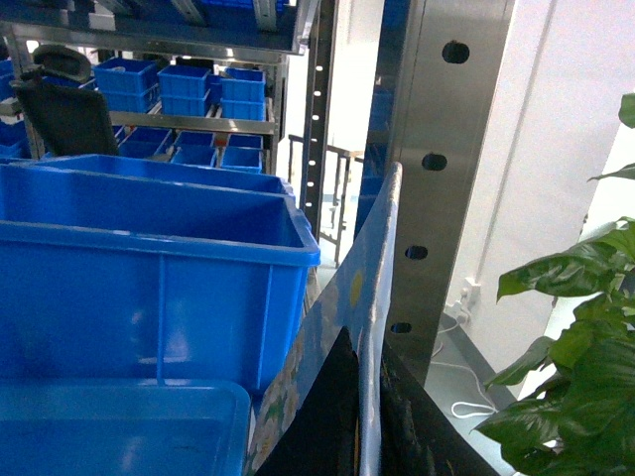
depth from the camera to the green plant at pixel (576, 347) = 84.7 centimetres
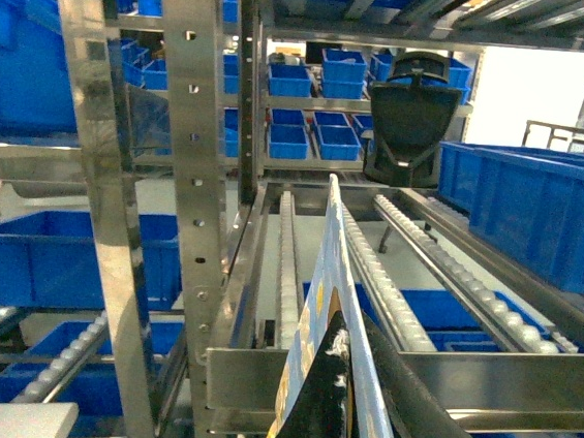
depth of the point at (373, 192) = 128.1 centimetres
